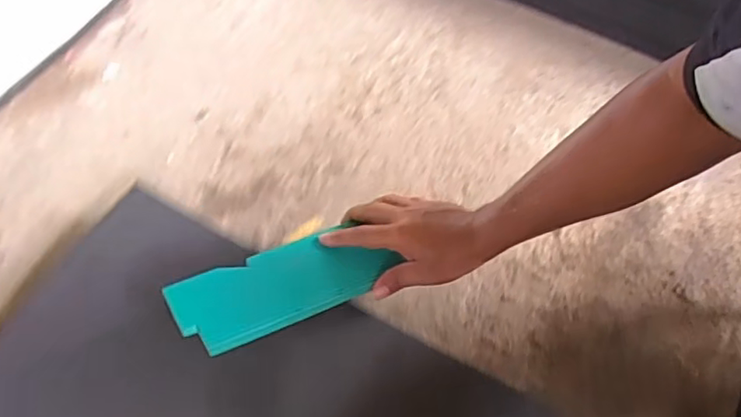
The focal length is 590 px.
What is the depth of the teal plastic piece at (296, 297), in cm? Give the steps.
Opposite edges: (184, 337), (396, 252)
Physical span ~ 22.6 cm
Span in pixels = sqrt((396 - 184)**2 + (337 - 252)**2) = 228 px
Depth = focal length * physical span / span in pixels = 590 * 22.6 / 228 = 58.5 cm
